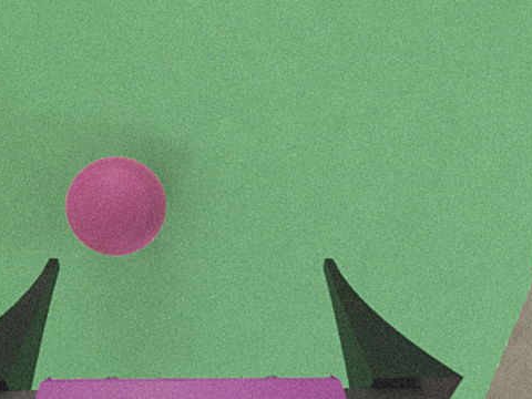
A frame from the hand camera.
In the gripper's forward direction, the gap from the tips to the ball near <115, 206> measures 2.7 centimeters.
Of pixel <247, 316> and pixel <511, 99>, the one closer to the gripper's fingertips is pixel <247, 316>.
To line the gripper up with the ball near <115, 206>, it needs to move 2.8 centimeters to the left.
